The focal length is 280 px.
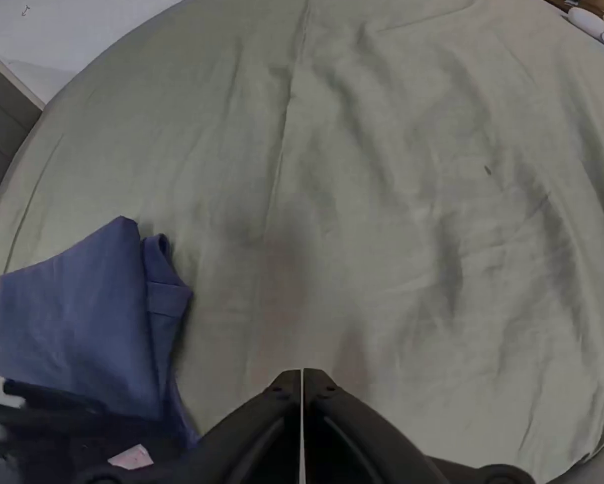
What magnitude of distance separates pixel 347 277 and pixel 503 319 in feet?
0.28

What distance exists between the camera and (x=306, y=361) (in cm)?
13.2

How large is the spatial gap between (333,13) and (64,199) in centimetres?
41.4

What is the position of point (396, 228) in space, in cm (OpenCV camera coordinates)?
(5.1, -0.7, 14.8)

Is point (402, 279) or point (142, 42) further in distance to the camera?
point (142, 42)

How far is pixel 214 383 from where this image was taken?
139 mm

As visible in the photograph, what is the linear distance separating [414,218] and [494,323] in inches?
2.74

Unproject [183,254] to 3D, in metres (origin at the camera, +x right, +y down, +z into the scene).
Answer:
(-0.080, 0.008, 0.180)

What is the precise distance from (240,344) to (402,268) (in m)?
0.10

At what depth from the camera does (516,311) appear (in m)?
0.11

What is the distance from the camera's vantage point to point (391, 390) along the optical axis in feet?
0.38

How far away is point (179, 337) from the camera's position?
0.512ft

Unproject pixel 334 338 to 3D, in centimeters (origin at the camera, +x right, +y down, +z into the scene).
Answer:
(1.6, 4.8, 13.4)

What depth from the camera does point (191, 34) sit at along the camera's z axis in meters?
0.39

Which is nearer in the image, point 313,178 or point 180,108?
point 313,178

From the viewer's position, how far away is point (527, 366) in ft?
0.33

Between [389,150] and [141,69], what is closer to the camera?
[389,150]

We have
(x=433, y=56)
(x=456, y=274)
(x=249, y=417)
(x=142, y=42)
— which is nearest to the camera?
(x=249, y=417)

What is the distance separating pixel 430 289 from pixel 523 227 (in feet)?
0.22

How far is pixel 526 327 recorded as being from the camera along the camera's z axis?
0.353 feet

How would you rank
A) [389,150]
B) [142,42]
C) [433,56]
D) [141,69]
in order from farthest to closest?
[142,42]
[141,69]
[433,56]
[389,150]

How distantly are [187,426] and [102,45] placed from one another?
122.3cm

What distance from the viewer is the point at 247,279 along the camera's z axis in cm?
15.9
